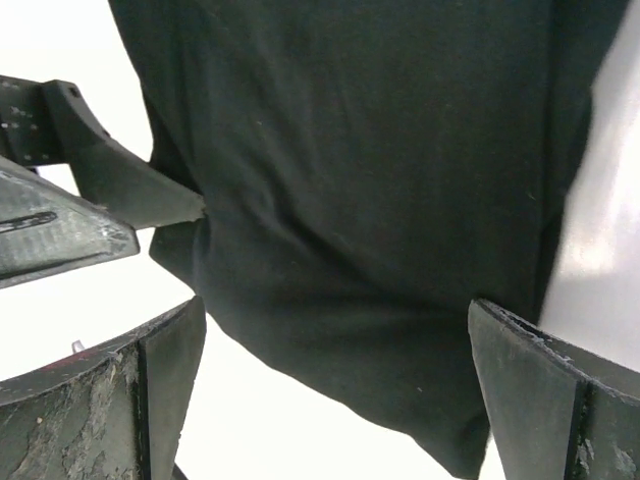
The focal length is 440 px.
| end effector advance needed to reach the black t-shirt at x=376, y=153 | 0.051 m |
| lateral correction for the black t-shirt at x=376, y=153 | Right by 0.014 m |
